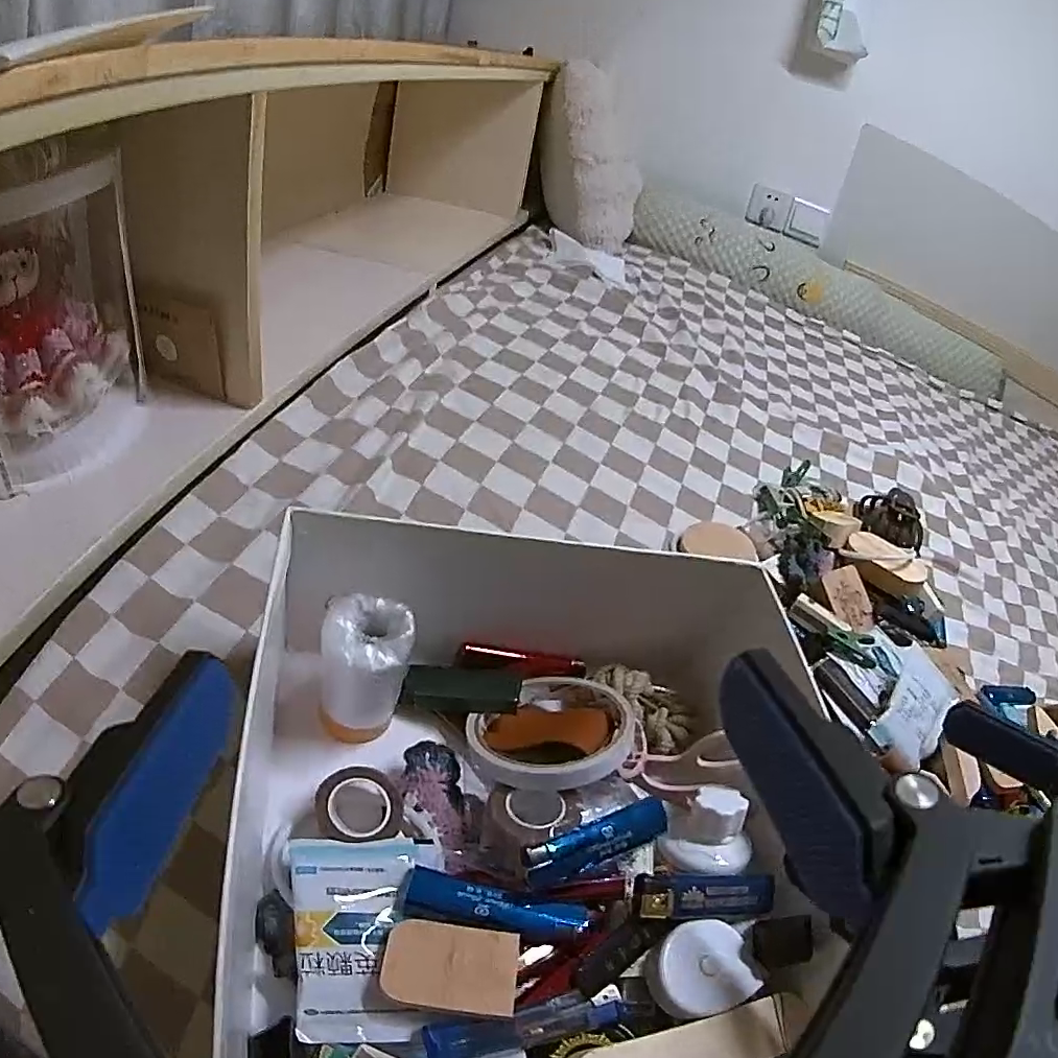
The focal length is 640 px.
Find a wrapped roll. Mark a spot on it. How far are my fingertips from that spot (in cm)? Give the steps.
Where the fingertips would meet: at (470, 650), depth ≈ 13.1 cm
Wrapped roll: at (366, 664), depth ≈ 28.0 cm
Ahead = object depth − fingertip depth = 28.0 − 13.1 = 14.9 cm
Right of the fingertips ≈ -4.7 cm
Down from the fingertips ≈ 4.7 cm
Distance = √(ahead² + right² + down²) = √(14.9² + (-4.7)² + 4.7²) = 16.3 cm
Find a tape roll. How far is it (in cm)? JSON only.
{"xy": [551, 732], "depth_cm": 31.5}
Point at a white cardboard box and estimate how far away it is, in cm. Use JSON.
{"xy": [531, 544], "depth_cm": 31.5}
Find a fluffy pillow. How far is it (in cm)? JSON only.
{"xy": [588, 163], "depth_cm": 92.2}
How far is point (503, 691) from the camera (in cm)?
34.1
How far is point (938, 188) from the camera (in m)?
0.944
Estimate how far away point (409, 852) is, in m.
0.258
